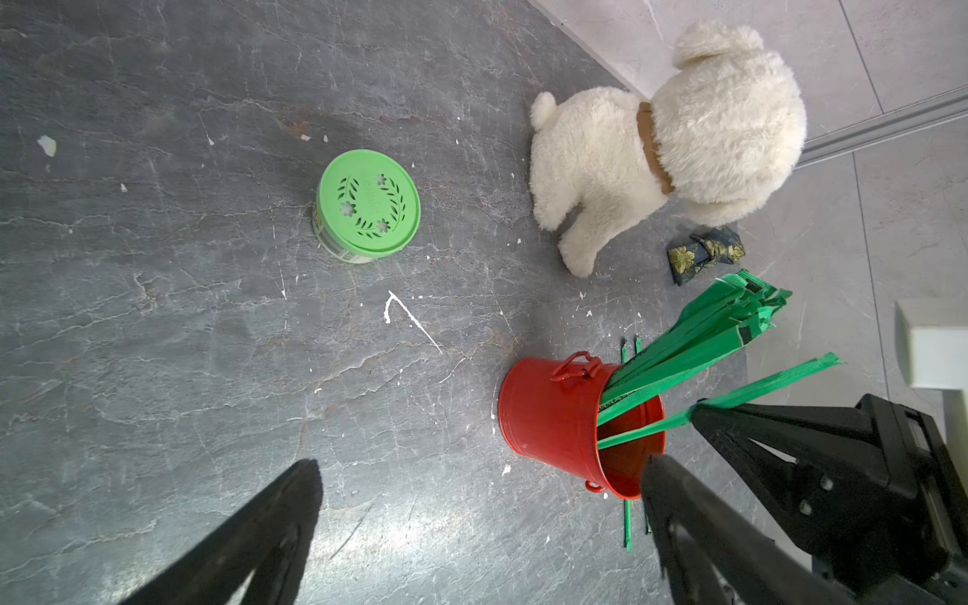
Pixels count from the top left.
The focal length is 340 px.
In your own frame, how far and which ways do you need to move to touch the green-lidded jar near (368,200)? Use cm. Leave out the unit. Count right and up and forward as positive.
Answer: -7.6, 3.6, 16.4
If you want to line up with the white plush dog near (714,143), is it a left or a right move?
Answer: right
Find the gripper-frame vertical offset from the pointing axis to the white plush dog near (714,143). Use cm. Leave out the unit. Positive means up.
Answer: 6.3
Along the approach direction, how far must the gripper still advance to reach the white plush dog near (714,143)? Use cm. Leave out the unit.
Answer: 23.0
